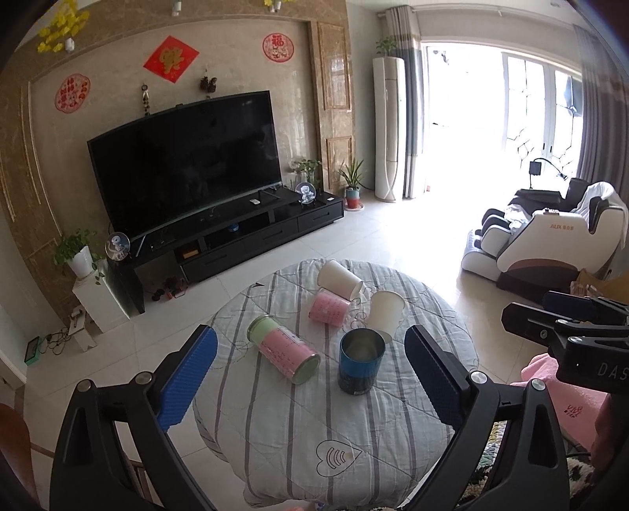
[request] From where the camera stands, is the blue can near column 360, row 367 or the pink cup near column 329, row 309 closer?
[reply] blue can
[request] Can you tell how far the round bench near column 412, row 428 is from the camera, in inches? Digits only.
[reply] 11.6
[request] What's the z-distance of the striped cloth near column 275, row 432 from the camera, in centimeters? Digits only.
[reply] 31.3
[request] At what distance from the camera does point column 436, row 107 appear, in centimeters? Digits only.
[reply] 267.3
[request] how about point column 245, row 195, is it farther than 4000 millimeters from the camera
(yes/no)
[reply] No
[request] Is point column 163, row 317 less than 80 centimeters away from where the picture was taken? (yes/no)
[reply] No
